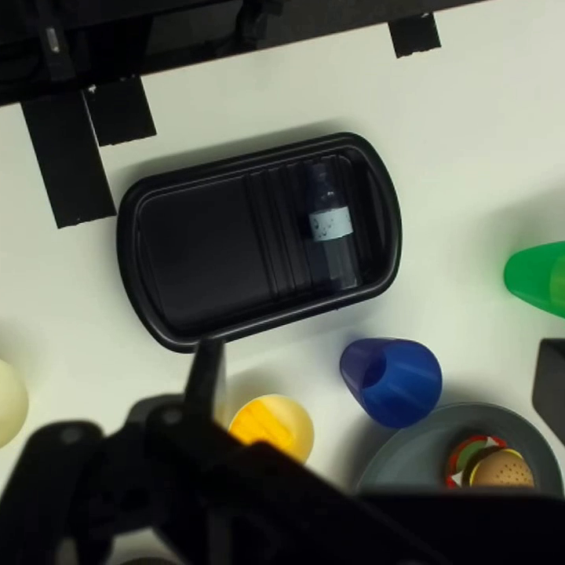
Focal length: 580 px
Input: Which half of the photo, left or right, would you crop off to get rid of the blue cup at (x=400, y=384)?
Output: right
Input: If the robot kept only the left half of the image, would the blue cup at (x=400, y=384) still be visible?
Output: no
Input: Which would hide a larger part of the camera image when carried close to the lens, the blue cup at (x=400, y=384) or the black tray at (x=202, y=251)?
Output: the black tray
